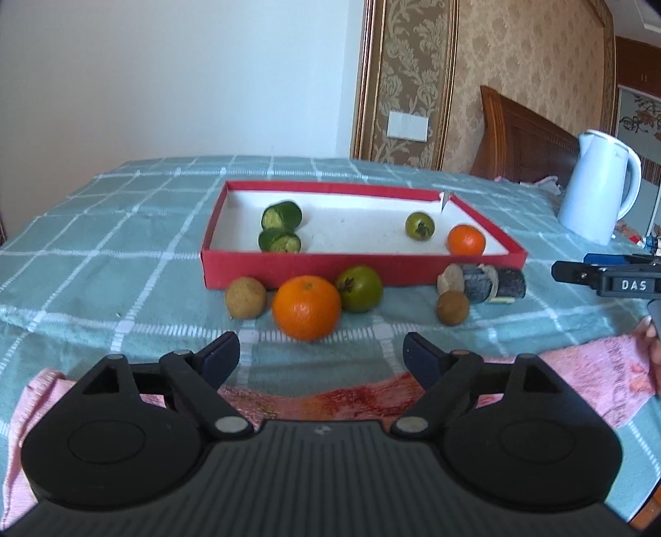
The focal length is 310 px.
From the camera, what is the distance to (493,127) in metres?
1.032

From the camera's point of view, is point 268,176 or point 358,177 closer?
point 268,176

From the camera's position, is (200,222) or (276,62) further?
(276,62)

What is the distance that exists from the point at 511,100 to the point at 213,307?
1.518m

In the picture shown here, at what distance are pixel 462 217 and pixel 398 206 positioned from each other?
9.2 centimetres

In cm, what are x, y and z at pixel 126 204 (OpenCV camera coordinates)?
(-27.5, -8.0, 36.5)

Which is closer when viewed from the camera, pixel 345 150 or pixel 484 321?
pixel 484 321

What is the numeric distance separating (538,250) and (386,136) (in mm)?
693

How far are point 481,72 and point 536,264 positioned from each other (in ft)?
3.714

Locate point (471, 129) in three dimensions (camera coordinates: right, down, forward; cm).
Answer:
(64.2, -56.2, 111.7)

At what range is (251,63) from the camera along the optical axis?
29.38 inches

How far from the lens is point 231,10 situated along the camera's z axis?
63.4cm

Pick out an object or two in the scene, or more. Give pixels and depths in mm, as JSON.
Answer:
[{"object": "wooden headboard", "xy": [525, 136], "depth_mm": 1151}, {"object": "green checked cloth", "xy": [103, 248], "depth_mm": 261}, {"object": "small green fruit", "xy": [419, 225], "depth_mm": 322}, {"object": "small brown fruit", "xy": [452, 308], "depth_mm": 205}, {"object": "red box", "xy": [406, 270], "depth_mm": 240}, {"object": "small orange", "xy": [466, 240], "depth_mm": 294}]

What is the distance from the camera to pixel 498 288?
22.4cm

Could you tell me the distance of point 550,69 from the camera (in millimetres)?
1145

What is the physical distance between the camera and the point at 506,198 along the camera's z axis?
2.034ft

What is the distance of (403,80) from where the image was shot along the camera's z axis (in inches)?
33.62

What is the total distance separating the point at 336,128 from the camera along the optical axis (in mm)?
943
